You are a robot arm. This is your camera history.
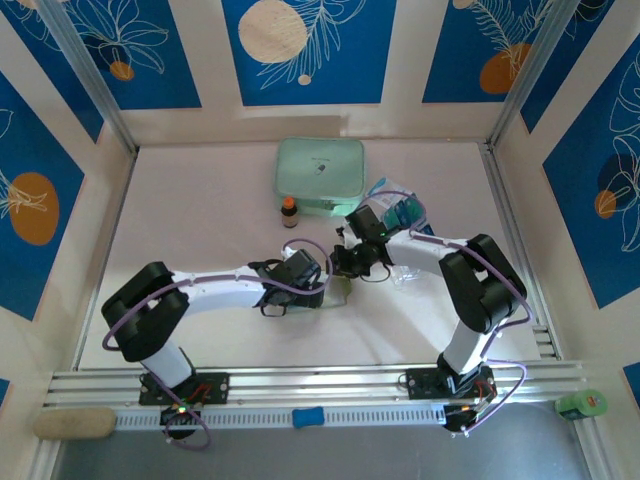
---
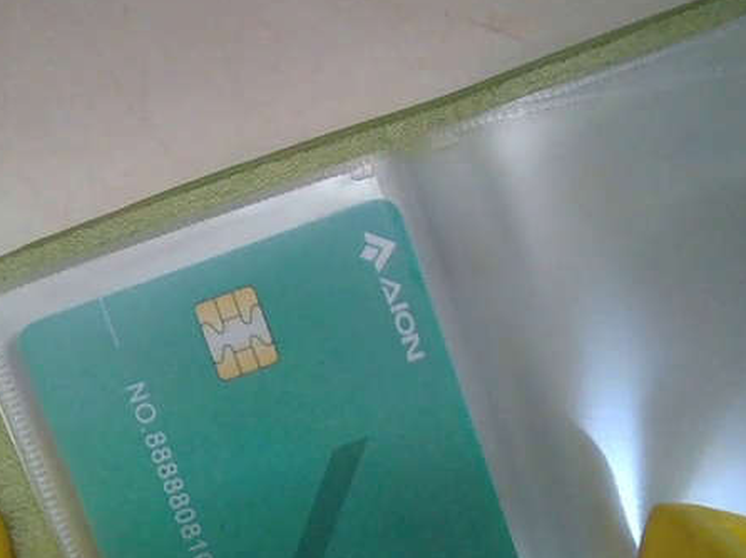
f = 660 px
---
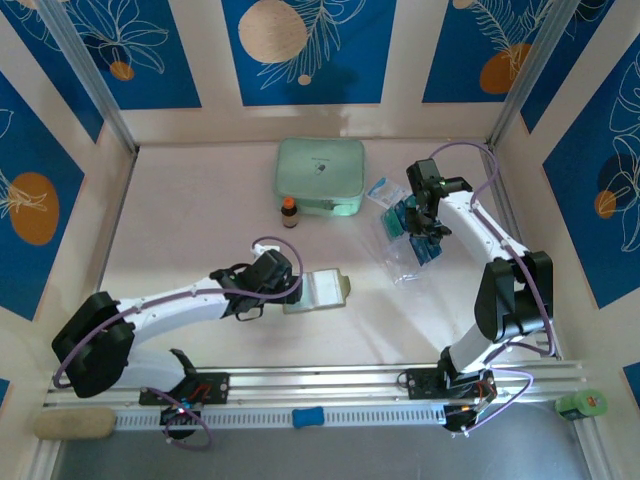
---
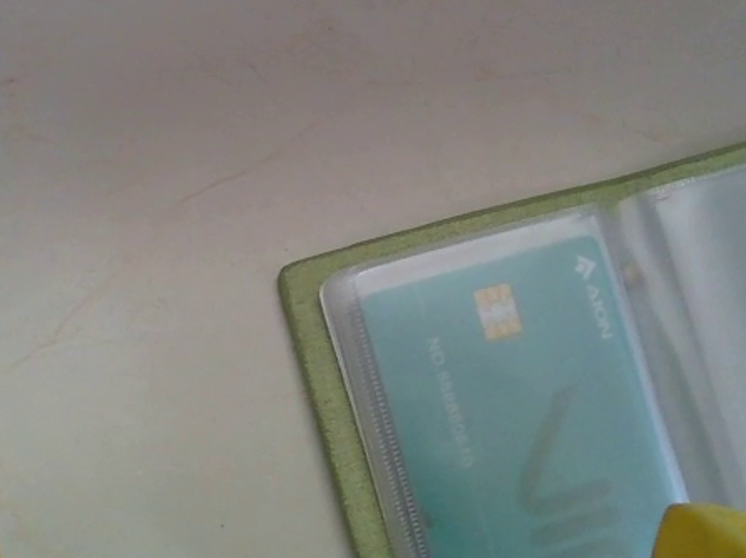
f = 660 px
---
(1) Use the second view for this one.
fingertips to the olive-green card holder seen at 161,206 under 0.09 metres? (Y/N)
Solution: Y.
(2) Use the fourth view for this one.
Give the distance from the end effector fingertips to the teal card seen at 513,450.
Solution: Estimated at 0.06 metres.
